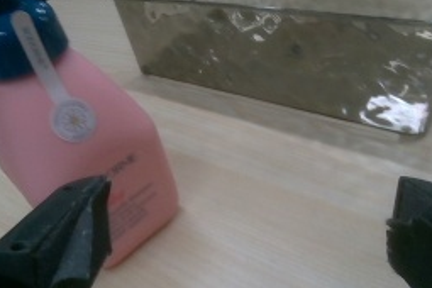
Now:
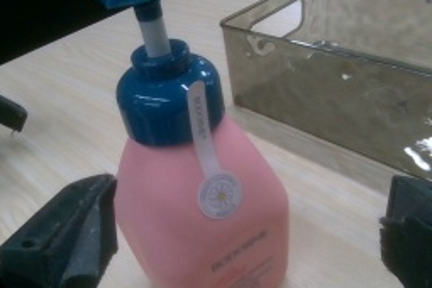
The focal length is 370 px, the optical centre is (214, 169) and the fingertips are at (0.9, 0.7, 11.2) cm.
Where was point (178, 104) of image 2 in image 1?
[12, 36]
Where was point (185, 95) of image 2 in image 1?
[12, 25]
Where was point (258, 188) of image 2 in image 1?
[113, 113]
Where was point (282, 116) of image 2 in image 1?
[183, 76]
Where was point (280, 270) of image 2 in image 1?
[169, 199]
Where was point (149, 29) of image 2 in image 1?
out of view
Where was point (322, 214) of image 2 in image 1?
[217, 153]
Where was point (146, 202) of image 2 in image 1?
[10, 136]
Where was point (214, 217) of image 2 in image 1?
[71, 141]
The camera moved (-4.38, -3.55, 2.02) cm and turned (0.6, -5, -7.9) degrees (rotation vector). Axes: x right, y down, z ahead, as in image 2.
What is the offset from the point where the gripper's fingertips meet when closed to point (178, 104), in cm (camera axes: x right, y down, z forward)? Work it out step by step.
Match in image 1: (12, 36)
Lens distortion: small
With the camera's turn undone = (12, 36) rotated by (-0.6, 5, 7.9) degrees = (71, 22)
Parallax in x = 71 - 178 = -107 px
Pixels from centre = 71 - 214 = -143 px
Depth = (focal length * move right - pixels from centre * move ahead) / parallax = (370 * (-4.38) - (-143) * 2.02) / (-107) = (-1620.6 - (-288.86)) / (-107) = -1331.74 / (-107) = 12.4 cm
Right of the camera = (x - centre x) * depth / focal length = (178 - 214) * 12.4 / 370 = -1.2 cm
Down from the camera = (y - centre y) * depth / focal length = (104 - 169) * 12.4 / 370 = -2.2 cm
Offset = (right, down, depth) - fingertips = (-1.2, -2.2, 12.4) - (0.9, 0.7, 11.2) = (-2.1, -2.9, 1.2) cm
Would the fingertips close on that exact spot? no
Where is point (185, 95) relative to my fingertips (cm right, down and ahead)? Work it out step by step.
Match in image 1: (12, 25)
Lens distortion: small
With the camera's turn undone = (12, 25) rotated by (-0.6, 5, 7.9) degrees = (73, 12)
Parallax in x = 73 - 185 = -112 px
Pixels from centre = 73 - 214 = -141 px
Depth = (focal length * move right - pixels from centre * move ahead) / parallax = (370 * (-4.38) - (-141) * 2.02) / (-112) = (-1620.6 - (-284.82)) / (-112) = -1335.78 / (-112) = 11.9 cm
Right of the camera = (x - centre x) * depth / focal length = (185 - 214) * 11.9 / 370 = -0.9 cm
Down from the camera = (y - centre y) * depth / focal length = (95 - 169) * 11.9 / 370 = -2.4 cm
Offset = (right, down, depth) - fingertips = (-0.9, -2.4, 11.9) - (0.9, 0.7, 11.2) = (-1.8, -3.1, 0.7) cm
Would the fingertips close on that exact spot? no
